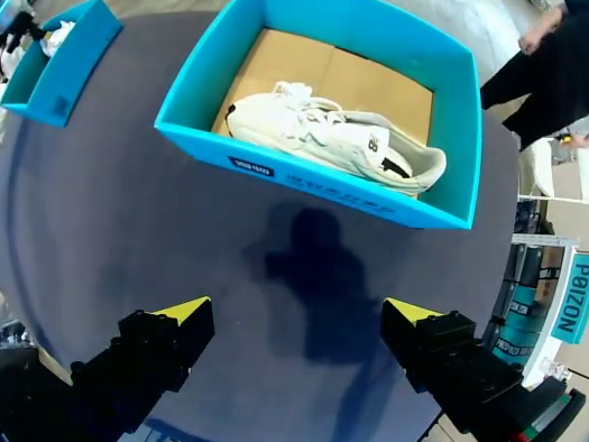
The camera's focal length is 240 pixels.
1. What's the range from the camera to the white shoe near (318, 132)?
0.25 m
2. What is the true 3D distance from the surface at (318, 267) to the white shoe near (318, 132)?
0.20 m
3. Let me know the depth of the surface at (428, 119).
0.36 m
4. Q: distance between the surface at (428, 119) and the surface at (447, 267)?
0.28 m
